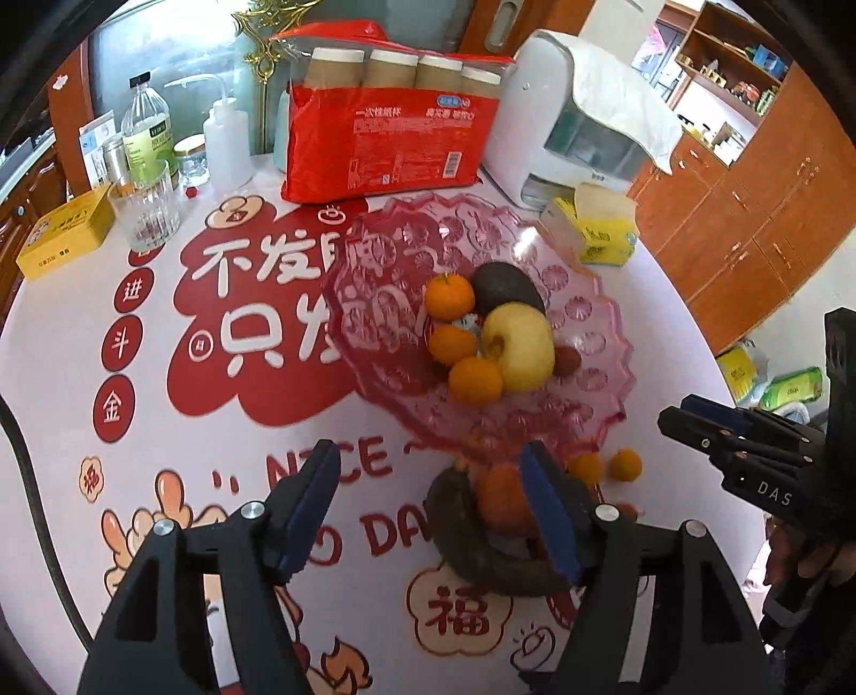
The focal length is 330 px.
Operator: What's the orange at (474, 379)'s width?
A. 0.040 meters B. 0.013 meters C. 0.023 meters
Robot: A.
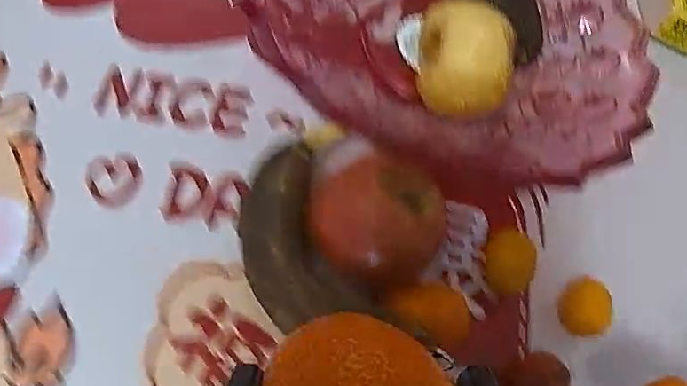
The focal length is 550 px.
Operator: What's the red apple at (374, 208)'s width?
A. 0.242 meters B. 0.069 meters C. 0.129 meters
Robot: B.
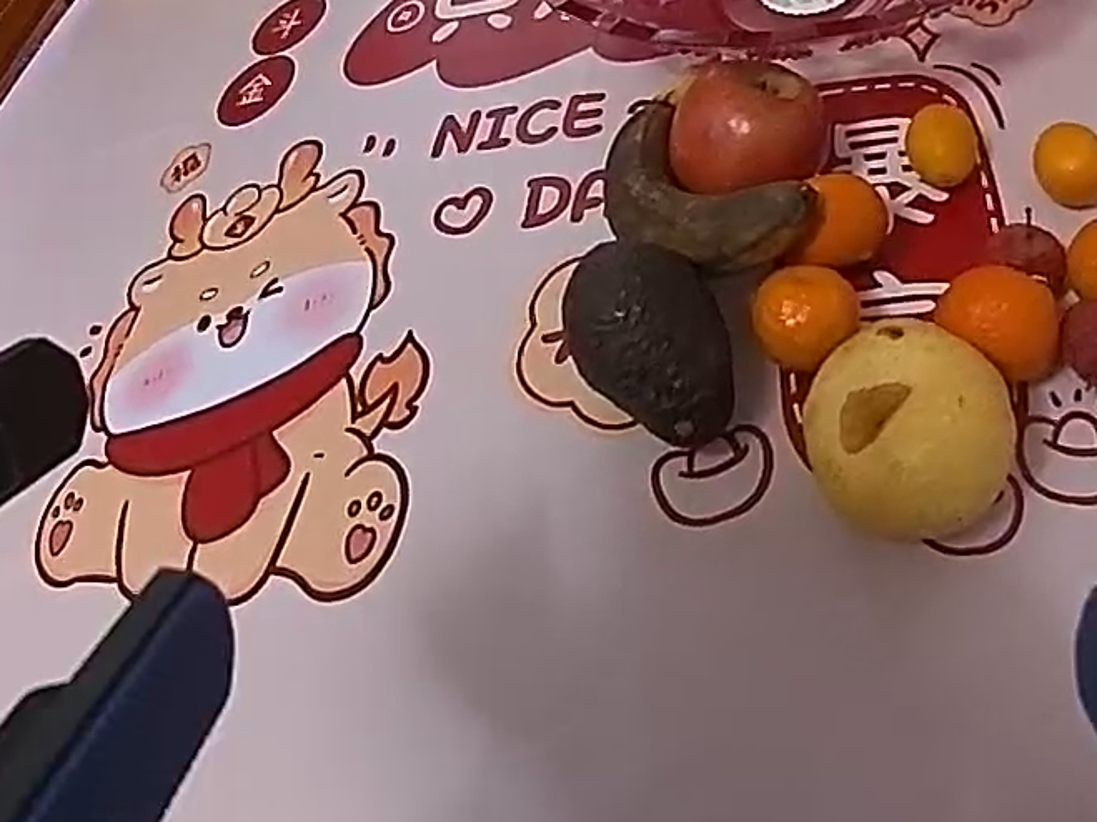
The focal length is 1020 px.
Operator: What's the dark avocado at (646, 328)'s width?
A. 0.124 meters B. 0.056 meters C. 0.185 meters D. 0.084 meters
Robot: B.
